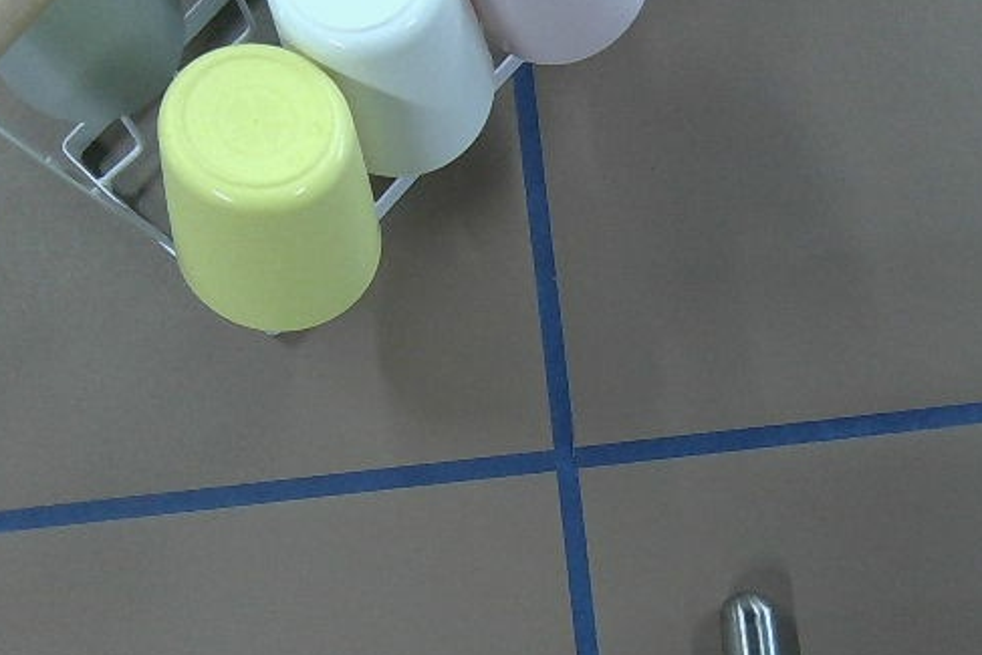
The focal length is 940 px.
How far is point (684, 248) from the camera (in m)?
0.43
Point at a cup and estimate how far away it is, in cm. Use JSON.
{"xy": [275, 224], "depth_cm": 28.8}
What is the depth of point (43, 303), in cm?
43.8
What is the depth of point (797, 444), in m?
0.43
